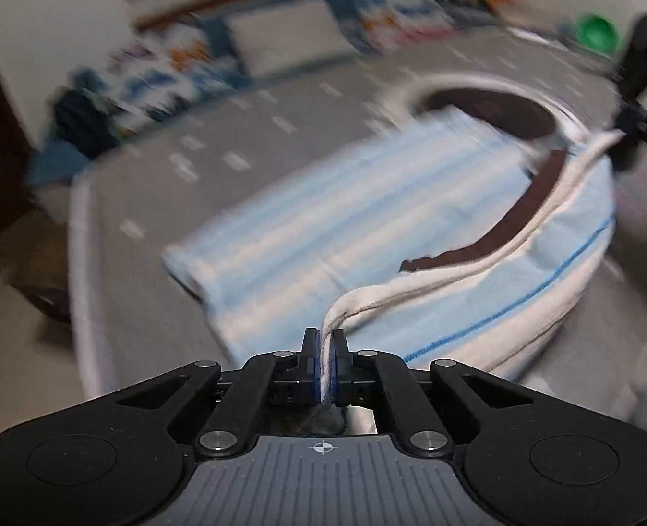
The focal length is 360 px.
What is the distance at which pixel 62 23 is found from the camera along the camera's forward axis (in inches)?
45.24

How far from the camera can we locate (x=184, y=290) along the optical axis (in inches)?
11.70

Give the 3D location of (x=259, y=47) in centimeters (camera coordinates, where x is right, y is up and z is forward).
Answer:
(-32.9, 110.3, 159.1)

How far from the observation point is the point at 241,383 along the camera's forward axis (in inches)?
3.38

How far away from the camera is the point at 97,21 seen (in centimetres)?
126.5

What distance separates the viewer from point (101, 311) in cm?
29.4

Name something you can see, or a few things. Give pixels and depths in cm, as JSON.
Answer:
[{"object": "cloth", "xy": [373, 223], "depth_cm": 30.9}, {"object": "grey bed", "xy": [157, 185], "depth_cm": 43.1}]

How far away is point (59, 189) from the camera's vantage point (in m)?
0.963

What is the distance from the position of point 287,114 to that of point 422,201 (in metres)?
0.291

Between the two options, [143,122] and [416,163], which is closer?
[416,163]

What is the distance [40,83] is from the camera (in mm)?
1266

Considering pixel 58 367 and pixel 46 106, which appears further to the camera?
pixel 46 106

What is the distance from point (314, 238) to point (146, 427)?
258 millimetres

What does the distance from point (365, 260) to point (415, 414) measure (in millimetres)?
217

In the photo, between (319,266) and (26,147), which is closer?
(319,266)

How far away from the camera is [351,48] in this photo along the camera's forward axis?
1.680m

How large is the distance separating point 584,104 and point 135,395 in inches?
27.38

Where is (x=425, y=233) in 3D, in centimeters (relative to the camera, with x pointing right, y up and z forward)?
(8.6, 2.5, 29.3)
